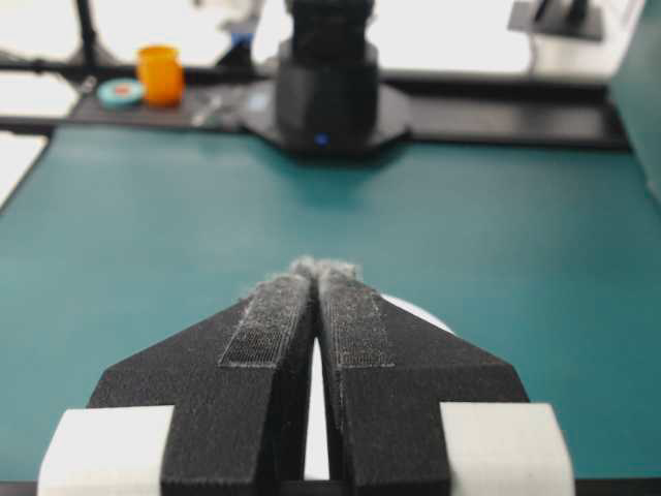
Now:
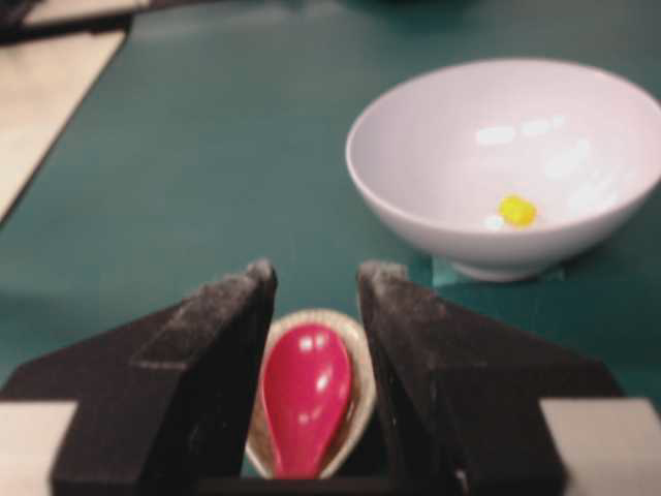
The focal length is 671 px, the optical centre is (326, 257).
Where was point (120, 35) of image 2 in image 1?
[40, 145]
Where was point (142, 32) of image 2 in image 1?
[62, 148]
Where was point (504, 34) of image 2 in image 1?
[385, 226]
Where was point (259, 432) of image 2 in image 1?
out of view
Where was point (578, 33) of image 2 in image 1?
[445, 239]
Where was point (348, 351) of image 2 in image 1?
out of view
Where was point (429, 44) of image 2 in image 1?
[321, 222]
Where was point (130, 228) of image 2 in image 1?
[24, 380]
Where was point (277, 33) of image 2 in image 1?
[190, 177]
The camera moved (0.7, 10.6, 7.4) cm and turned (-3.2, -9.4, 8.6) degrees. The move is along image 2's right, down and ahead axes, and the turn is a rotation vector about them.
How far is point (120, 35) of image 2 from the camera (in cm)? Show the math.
Same point in image 1: (40, 145)
Lens distortion: small
Corrected for the turn = (40, 145) rotated by (3.2, 9.4, -8.6) degrees = (145, 148)
Disparity in y = 148 - 35 = 113 px
Pixels from centre = 148 - 257 = -109 px
Depth = (focal length * move down - pixels from centre * move ahead) / disparity = (671 * 10.6 - (-109) * 7.4) / 113 = (7112.6 - (-806.6)) / 113 = 7919.2 / 113 = 70.1 cm
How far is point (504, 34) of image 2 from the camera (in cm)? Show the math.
Same point in image 1: (385, 226)
Lens distortion: small
Corrected for the turn = (385, 226) rotated by (3.2, 9.4, -8.6) degrees = (490, 170)
Disparity in y = 170 - 34 = 136 px
Pixels from centre = 170 - 257 = -87 px
Depth = (focal length * move down - pixels from centre * move ahead) / disparity = (671 * 10.6 - (-87) * 7.4) / 136 = (7112.6 - (-643.8)) / 136 = 7756.4 / 136 = 57.0 cm
